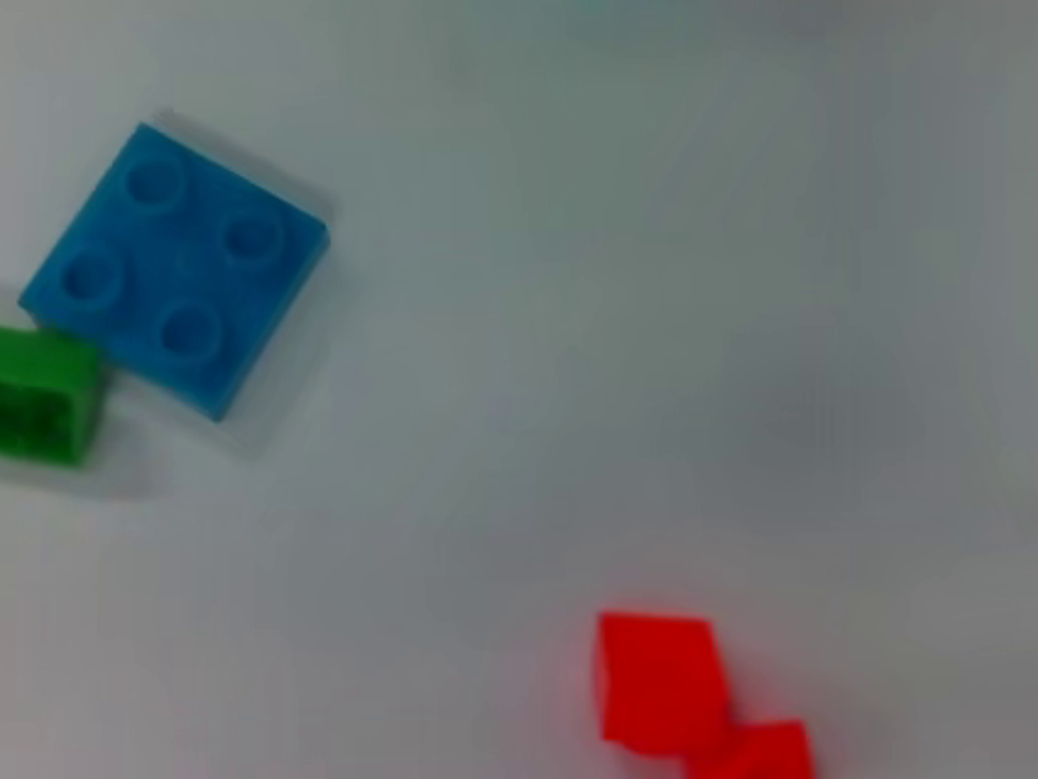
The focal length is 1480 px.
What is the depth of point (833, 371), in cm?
21.6
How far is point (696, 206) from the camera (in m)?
0.22
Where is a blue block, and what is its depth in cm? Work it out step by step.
Pixel: (179, 265)
Edge pixels: (82, 211), (273, 329)
Apparent size = √((273 - 82)² + (329 - 211)²) = 225 px
Actual size ≈ 3.1 cm
Depth = focal length × actual size / apparent size = 1480 × 3.1 / 225 = 20.4 cm
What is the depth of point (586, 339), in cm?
21.4
